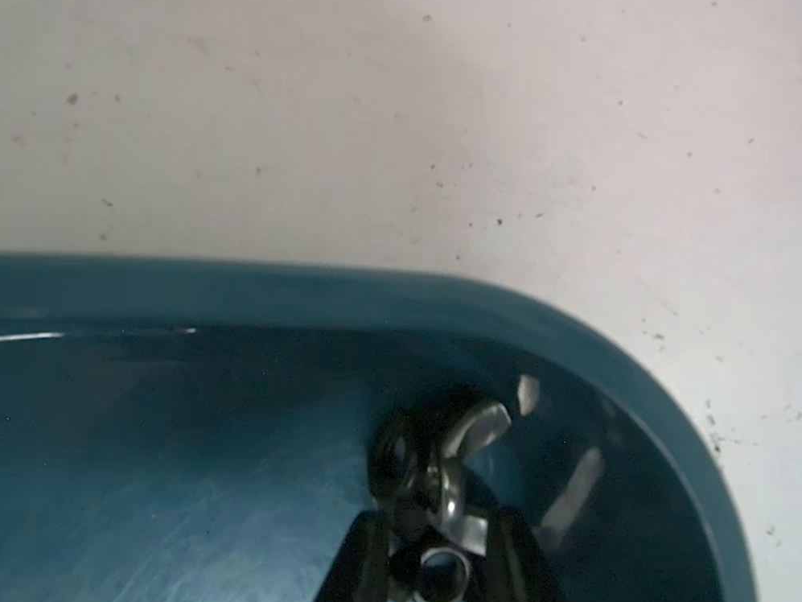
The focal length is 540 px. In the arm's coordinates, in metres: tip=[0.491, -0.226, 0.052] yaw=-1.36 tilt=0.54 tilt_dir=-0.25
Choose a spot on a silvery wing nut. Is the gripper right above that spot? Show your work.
Silvery wing nut: at (441, 578)
Going straight down, the gripper lands at: (417, 497)
Offset right in the image ~ 0.006 m
Offset up in the image ~ -0.019 m
Image right, in the arm's axes = (cos(yaw), sin(yaw)) = (cos(-1.36), sin(-1.36)) = (0.209, -0.978)
Image up, in the arm's axes = (-sin(yaw), cos(yaw)) = (0.978, 0.209)
Move = offset right * image right + offset up * image up = 0.006 * (0.209, -0.978) + (-0.019) * (0.978, 0.209) = (-0.017, -0.010) m
Goal = tip + move = (0.491, -0.226) + (-0.017, -0.010) = (0.474, -0.236) m
Distance to move = sqrt((-0.017)**2 + (-0.010)**2) = 0.01972 m
Lined up (within 0.02 m)? 0.01972 < 0.02, so yes
